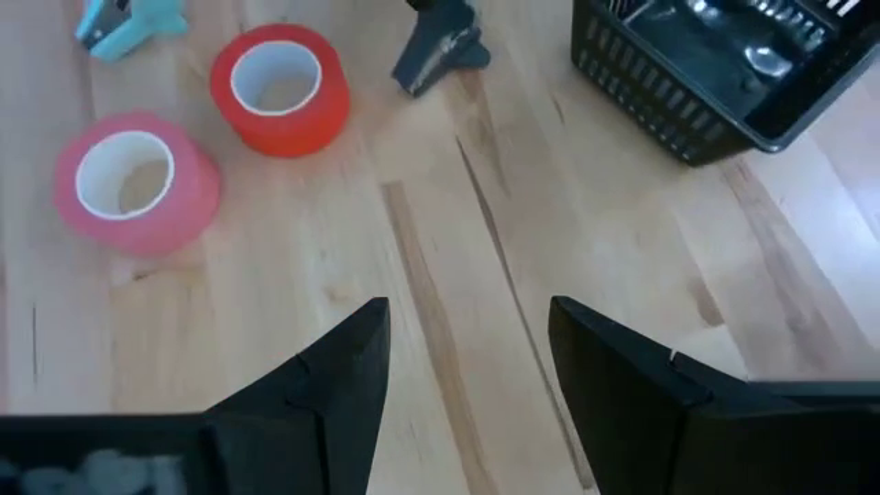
**Question:** Say whether the arm needs to shift left or right to align with the pink tape roll at column 132, row 139.
[A] left [B] right
**Answer:** [A]

**Question:** How far is the red tape roll at column 279, row 52 from the fingertips, broken down into sideways, up-down and forward-back?
[A] 9 centimetres right; 7 centimetres down; 14 centimetres forward [B] 9 centimetres left; 7 centimetres up; 14 centimetres forward [C] 9 centimetres right; 7 centimetres up; 14 centimetres forward [D] 9 centimetres left; 7 centimetres down; 14 centimetres forward
**Answer:** [B]

**Question:** Which gripper-frame move puts the fingers right at the blue staple remover at column 120, row 21?
[A] 17 centimetres right; 8 centimetres down; 16 centimetres forward [B] 17 centimetres left; 8 centimetres down; 16 centimetres forward [C] 17 centimetres left; 8 centimetres up; 16 centimetres forward [D] 17 centimetres right; 8 centimetres up; 16 centimetres forward
**Answer:** [C]

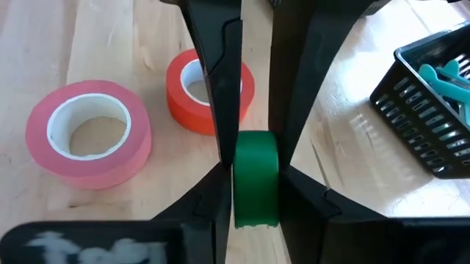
**Question:** Say whether the arm needs to shift left or right to align with the red tape roll at column 189, row 111.
[A] right [B] left
**Answer:** [B]

**Question:** How far is the pink tape roll at column 87, row 100 from the fingertips, broken down into sideways, up-down and forward-back?
[A] 10 centimetres right; 2 centimetres down; 4 centimetres forward [B] 10 centimetres right; 2 centimetres up; 4 centimetres forward [C] 10 centimetres left; 2 centimetres up; 4 centimetres forward [D] 10 centimetres left; 2 centimetres down; 4 centimetres forward
**Answer:** [C]

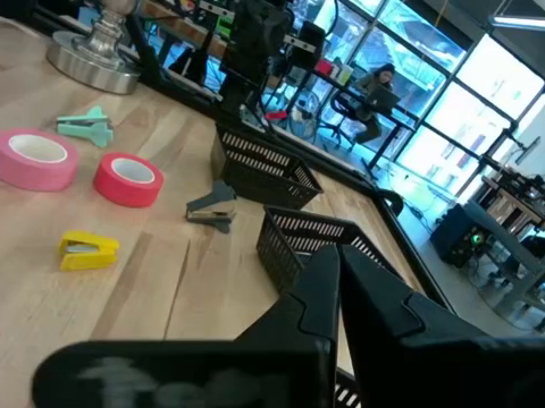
**Question:** Say whether the arm needs to shift left or right to align with the pink tape roll at column 34, row 158.
[A] left [B] right
**Answer:** [A]

